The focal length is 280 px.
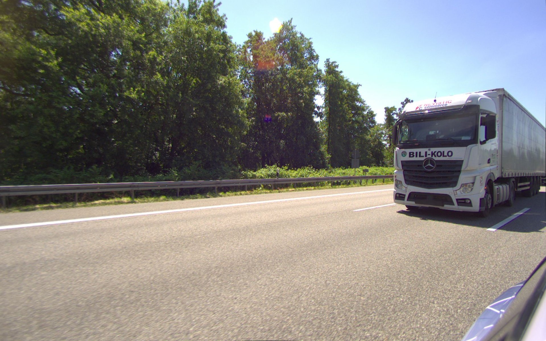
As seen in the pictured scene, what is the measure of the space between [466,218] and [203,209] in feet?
26.3

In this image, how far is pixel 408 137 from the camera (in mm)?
9524

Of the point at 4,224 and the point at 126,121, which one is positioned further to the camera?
the point at 126,121

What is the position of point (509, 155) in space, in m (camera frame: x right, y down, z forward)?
(8.29, -0.39, 9.76)

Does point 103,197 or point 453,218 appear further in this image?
point 103,197

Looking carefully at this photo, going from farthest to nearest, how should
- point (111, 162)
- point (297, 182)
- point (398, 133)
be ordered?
point (297, 182) > point (111, 162) > point (398, 133)

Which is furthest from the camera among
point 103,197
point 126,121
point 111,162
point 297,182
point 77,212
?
point 297,182

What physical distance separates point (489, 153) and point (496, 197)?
71.6 inches

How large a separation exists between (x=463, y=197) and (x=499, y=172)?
215 cm

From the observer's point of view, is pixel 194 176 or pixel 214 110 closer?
pixel 194 176

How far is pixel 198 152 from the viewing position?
1847cm

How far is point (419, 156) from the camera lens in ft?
29.9

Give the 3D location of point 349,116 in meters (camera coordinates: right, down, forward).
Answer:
(15.04, -9.16, 52.90)

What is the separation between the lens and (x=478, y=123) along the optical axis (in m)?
8.06

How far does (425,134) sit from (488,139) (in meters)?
2.46

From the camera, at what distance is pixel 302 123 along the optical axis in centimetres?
3079

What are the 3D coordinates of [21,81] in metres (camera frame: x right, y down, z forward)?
(-10.58, -3.51, 12.04)

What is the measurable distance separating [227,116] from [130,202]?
32.4 feet

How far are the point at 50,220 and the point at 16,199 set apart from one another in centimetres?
589

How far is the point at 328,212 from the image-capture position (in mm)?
8929

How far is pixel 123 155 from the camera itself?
1624cm

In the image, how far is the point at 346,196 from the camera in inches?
548

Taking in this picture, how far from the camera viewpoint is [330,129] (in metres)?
45.6
